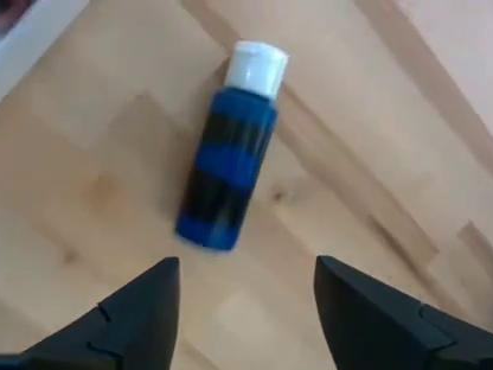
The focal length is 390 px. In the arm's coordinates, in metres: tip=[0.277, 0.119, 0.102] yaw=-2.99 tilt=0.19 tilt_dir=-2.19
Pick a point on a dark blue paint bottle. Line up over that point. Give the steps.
Dark blue paint bottle: at (241, 119)
Spot straight below the gripper: (219, 212)
Error right in the image ≈ 0.010 m
Error up in the image ≈ 0.043 m
Image right, in the arm's axes = (cos(yaw), sin(yaw)) = (cos(-2.99), sin(-2.99)) = (-0.989, -0.151)
Image up, in the arm's axes = (-sin(yaw), cos(yaw)) = (0.151, -0.989)
Move = error right · image right + error up · image up = 0.010 · (-0.989, -0.151) + 0.043 · (0.151, -0.989) = (-0.003, -0.044) m
New position = tip + move = (0.277, 0.119) + (-0.003, -0.044) = (0.274, 0.075) m
Length of the move = √((-0.003)² + (-0.044)²) = 0.044 m
Already lined up (within 0.02 m)? 0.044 ≥ 0.02, so no
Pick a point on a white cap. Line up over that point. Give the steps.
White cap: at (260, 59)
Spot straight below the gripper: (219, 212)
Error right in the image ≈ 0.019 m
Error up in the image ≈ 0.070 m
Image right, in the arm's axes = (cos(yaw), sin(yaw)) = (cos(-2.99), sin(-2.99)) = (-0.989, -0.151)
Image up, in the arm's axes = (-sin(yaw), cos(yaw)) = (0.151, -0.989)
Move = error right · image right + error up · image up = 0.019 · (-0.989, -0.151) + 0.070 · (0.151, -0.989) = (-0.008, -0.072) m
New position = tip + move = (0.277, 0.119) + (-0.008, -0.072) = (0.269, 0.047) m
Length of the move = √((-0.008)² + (-0.072)²) = 0.072 m
Already lined up (within 0.02 m)? 0.072 ≥ 0.02, so no
